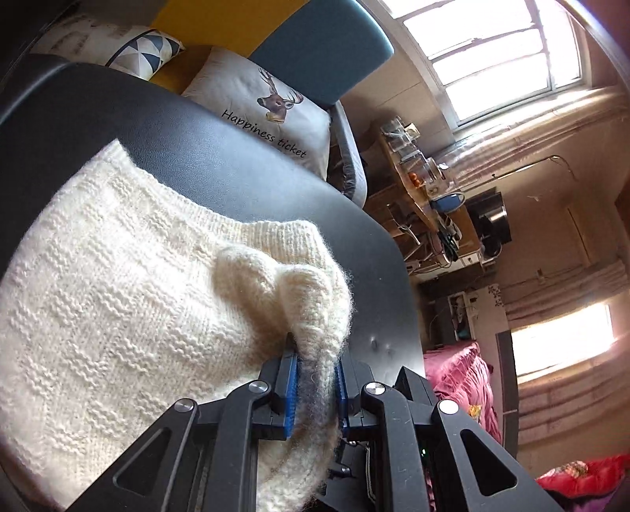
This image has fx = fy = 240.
- Is the gap between the camera and the surface at (158, 229) smaller than 6 centimetres? Answer yes or no.
- No
- Is the gap between the camera and the surface at (482, 228) smaller than 420 centimetres? Answer yes or no.
- Yes
- Is the gap between the camera and the surface at (488, 251) smaller than 100 centimetres? Answer yes or no.
- No
